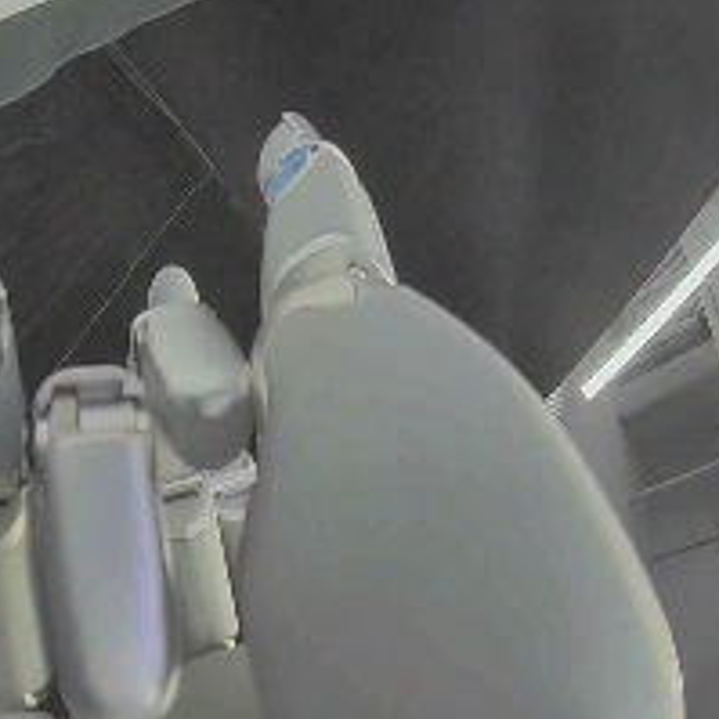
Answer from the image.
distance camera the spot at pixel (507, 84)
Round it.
Roughly 104 centimeters from the viewpoint.
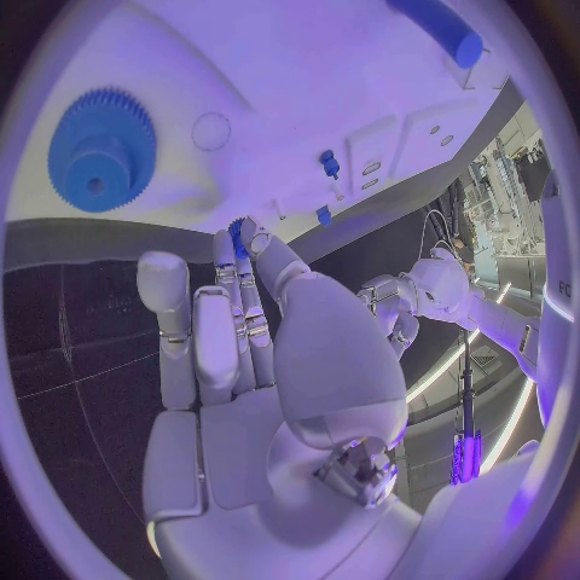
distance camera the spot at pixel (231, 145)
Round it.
Roughly 9 centimeters from the viewpoint.
